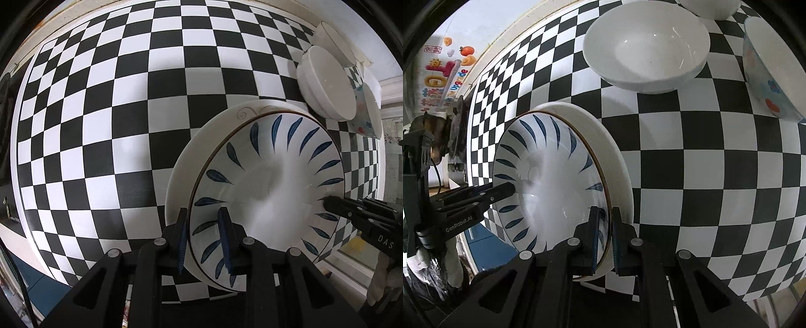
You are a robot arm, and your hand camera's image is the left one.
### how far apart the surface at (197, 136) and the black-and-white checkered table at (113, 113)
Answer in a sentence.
I get 4.2 inches.

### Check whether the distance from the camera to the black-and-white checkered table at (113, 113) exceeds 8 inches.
Nope.

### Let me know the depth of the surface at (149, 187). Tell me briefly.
Roughly 6.1 inches.

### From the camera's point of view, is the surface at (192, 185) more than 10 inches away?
Nope.

